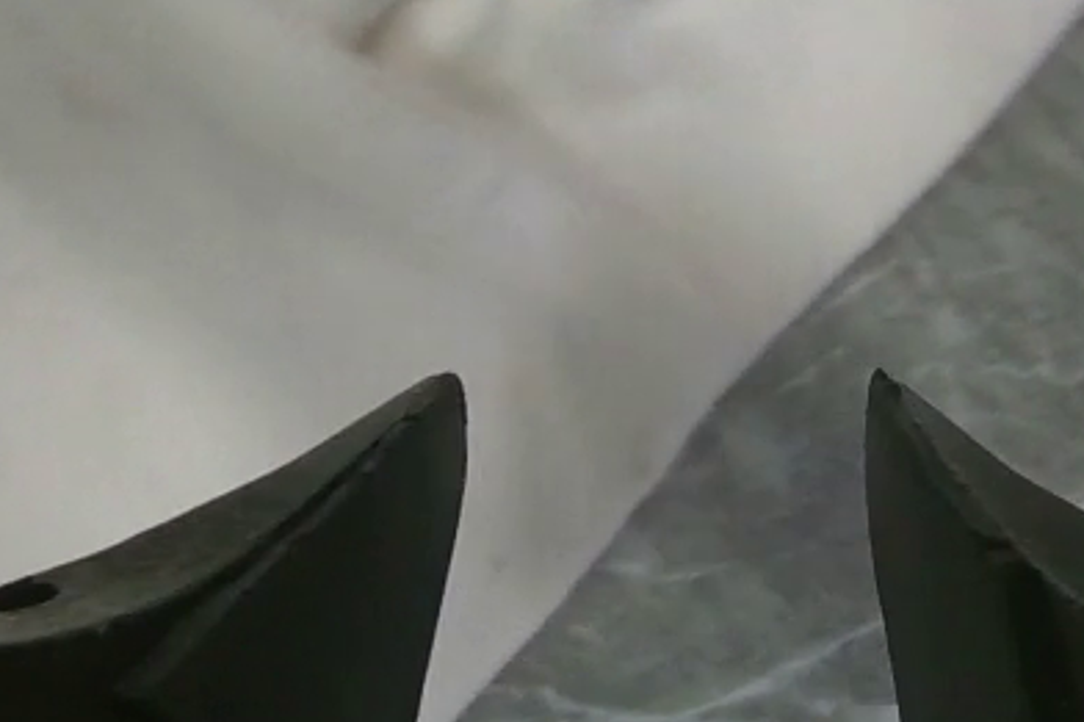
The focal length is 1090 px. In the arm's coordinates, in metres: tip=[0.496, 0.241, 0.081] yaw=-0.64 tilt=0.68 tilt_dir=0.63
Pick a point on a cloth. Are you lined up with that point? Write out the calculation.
Cloth: pixel (324, 9)
Where the gripper would land if lowered vertically: (598, 290)
Offset right in the picture ≈ -0.047 m
Offset up in the picture ≈ 0.053 m
Picture right, in the arm's axes = (cos(yaw), sin(yaw)) = (cos(-0.64), sin(-0.64)) = (0.802, -0.597)
Picture up, in the arm's axes = (-sin(yaw), cos(yaw)) = (0.597, 0.802)
Move = offset right × picture right + offset up × picture up = -0.047 × (0.802, -0.597) + 0.053 × (0.597, 0.802) = (-0.006, 0.071) m
Target = tip + move = (0.496, 0.241) + (-0.006, 0.071) = (0.490, 0.312) m
Length of the move = √((-0.006)² + 0.071²) = 0.071 m
Lined up (within 0.02 m)? 0.071 ≥ 0.02, so no
